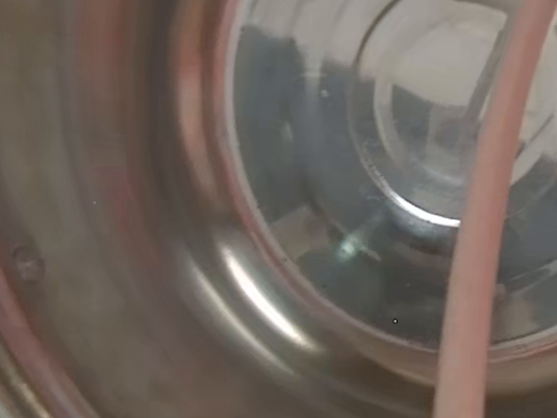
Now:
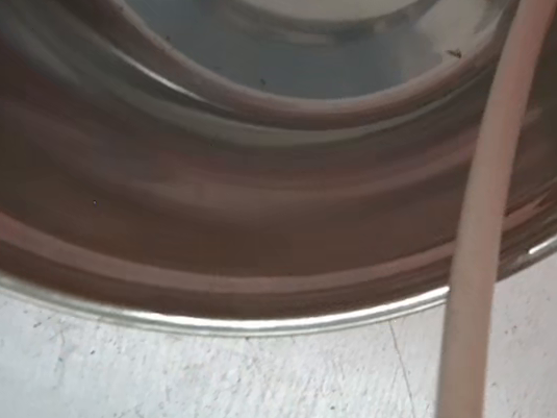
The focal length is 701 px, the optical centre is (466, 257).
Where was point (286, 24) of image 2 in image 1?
[431, 278]
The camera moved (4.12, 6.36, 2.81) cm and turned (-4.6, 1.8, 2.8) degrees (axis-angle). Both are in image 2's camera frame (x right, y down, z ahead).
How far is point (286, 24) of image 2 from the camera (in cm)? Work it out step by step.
Same point in image 1: (431, 278)
Lens distortion: small, but non-square pixels can throw off triangulation
Depth by eye ≈ 24.9 cm
